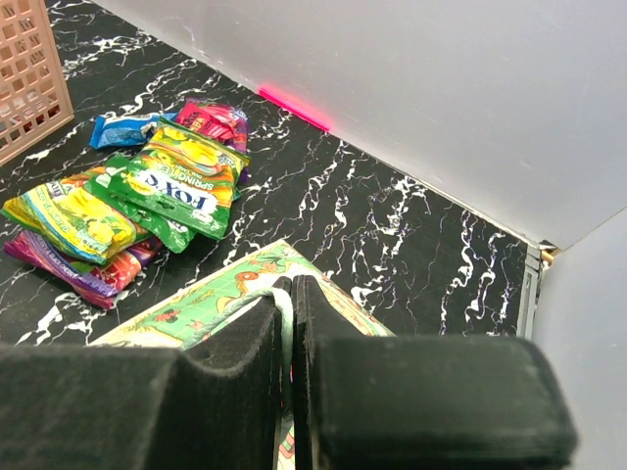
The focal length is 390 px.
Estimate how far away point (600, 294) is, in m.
0.537
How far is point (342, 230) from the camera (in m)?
0.594
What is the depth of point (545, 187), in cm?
65.0
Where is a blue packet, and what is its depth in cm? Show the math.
Location: (127, 131)
Opposite edges: (132, 116), (134, 145)
Apparent span = √((134 − 132)² + (145 − 116)²) = 29 px
Real span ≈ 4.2 cm
Distance from the camera = focal length × real span / apparent span = 390 × 4.2 / 29 = 56.5 cm
